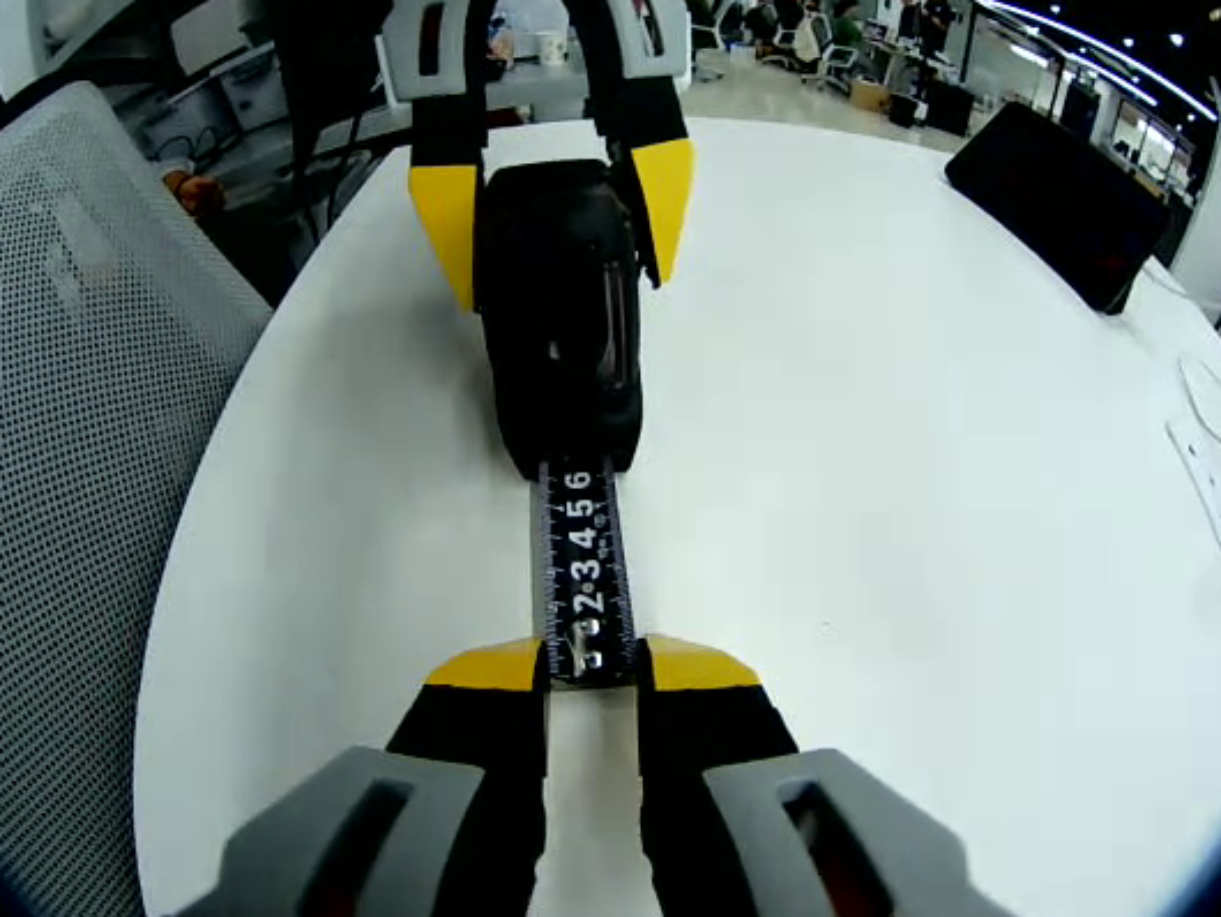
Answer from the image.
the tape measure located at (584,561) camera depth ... 13 centimetres.
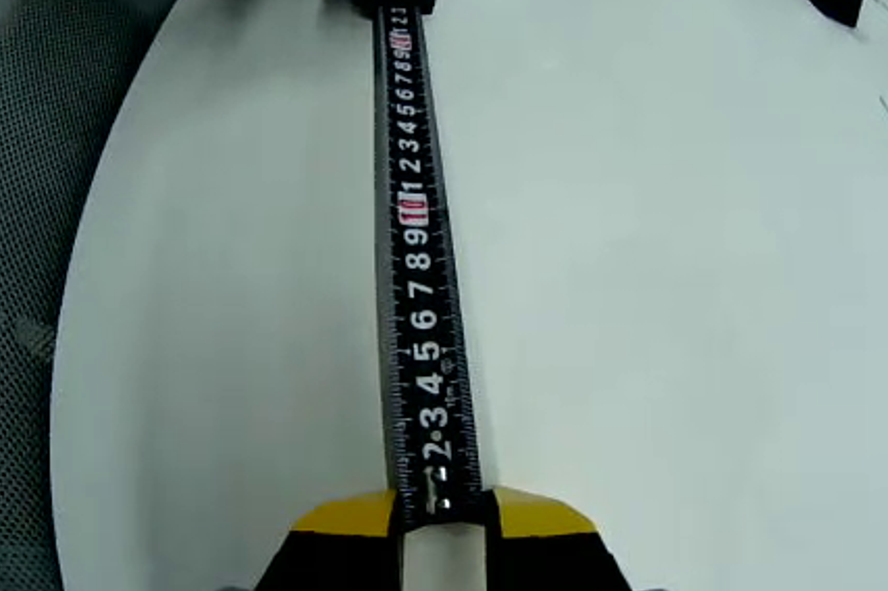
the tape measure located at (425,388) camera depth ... 12 centimetres.
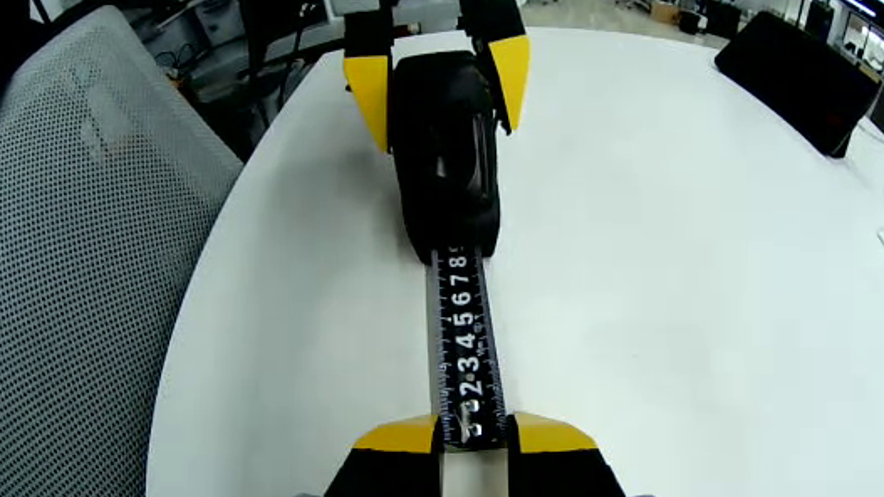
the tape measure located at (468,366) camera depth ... 13 centimetres.
